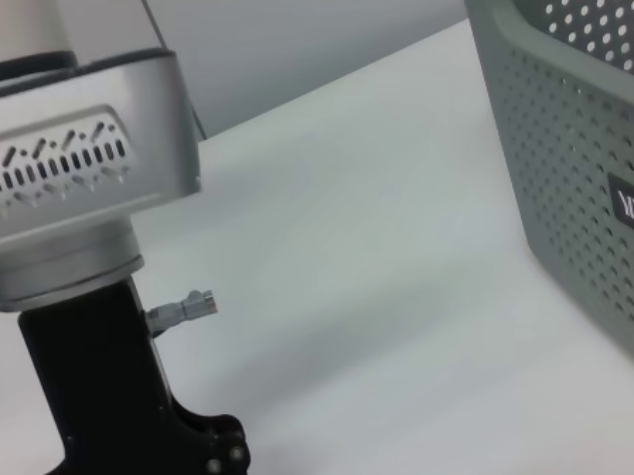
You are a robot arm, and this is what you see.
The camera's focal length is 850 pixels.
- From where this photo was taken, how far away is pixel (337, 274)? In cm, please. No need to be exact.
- 52 centimeters.
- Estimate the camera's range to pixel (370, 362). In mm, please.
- 451 millimeters.
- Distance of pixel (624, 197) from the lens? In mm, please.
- 324 millimeters.
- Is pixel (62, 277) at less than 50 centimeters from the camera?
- Yes.
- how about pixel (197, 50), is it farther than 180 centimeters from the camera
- No.
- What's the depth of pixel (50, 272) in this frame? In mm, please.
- 282 millimeters.
